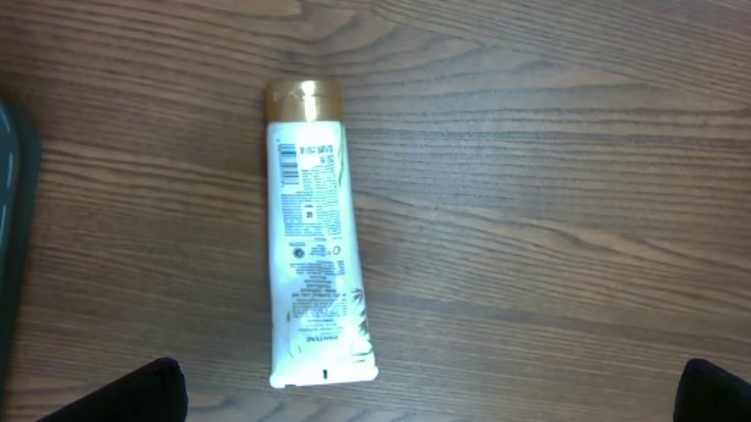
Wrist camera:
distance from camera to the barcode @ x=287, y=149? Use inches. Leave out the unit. 11.4
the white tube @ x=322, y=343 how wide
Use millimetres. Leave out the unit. 57
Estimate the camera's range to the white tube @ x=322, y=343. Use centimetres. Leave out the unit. 32.5
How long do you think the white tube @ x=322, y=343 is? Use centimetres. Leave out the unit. 21.0
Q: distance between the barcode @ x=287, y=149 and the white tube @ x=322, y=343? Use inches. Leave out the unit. 5.3
